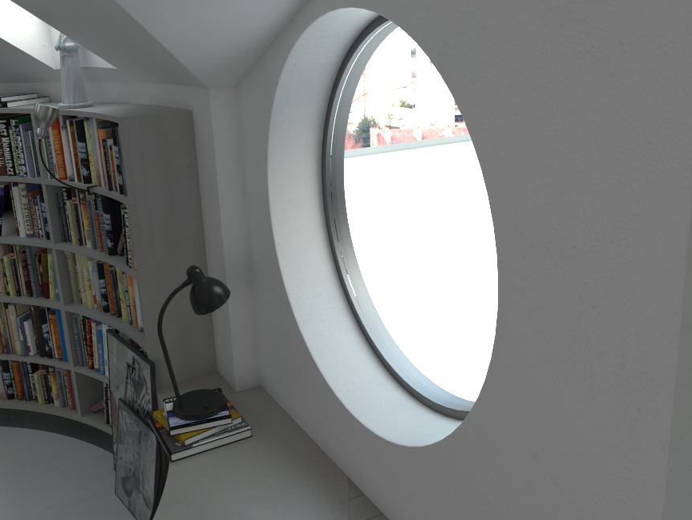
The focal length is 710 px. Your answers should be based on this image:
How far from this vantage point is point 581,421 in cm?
164

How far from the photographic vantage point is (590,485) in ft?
5.42

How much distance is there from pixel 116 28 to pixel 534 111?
67.6 inches

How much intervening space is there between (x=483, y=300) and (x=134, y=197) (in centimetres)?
1711

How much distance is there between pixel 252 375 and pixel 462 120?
27.3 meters

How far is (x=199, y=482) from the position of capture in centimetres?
284

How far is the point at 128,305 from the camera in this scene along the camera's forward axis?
12.5ft

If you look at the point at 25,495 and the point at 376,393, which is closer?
the point at 376,393

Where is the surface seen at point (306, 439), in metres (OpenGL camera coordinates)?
(-0.17, -0.78, -3.10)

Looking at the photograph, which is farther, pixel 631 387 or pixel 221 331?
pixel 221 331

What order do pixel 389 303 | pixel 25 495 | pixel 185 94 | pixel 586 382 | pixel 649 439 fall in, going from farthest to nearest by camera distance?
pixel 389 303 → pixel 25 495 → pixel 185 94 → pixel 586 382 → pixel 649 439

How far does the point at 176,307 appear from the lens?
3542 millimetres

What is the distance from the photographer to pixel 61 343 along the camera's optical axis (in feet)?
14.1

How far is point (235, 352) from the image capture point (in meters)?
3.46

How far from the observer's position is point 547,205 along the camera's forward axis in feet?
5.23

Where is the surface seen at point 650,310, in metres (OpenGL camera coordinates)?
(0.60, -0.10, -1.40)

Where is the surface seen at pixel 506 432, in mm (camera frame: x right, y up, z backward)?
(421, -451, -1887)

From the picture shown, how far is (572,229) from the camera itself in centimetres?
154

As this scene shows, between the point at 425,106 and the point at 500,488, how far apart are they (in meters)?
28.3

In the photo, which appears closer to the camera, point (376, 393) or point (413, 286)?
point (376, 393)

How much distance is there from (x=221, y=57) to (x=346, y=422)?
1.50 metres

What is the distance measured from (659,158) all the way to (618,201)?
13 cm

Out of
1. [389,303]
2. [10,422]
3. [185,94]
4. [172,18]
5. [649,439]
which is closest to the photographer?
[649,439]
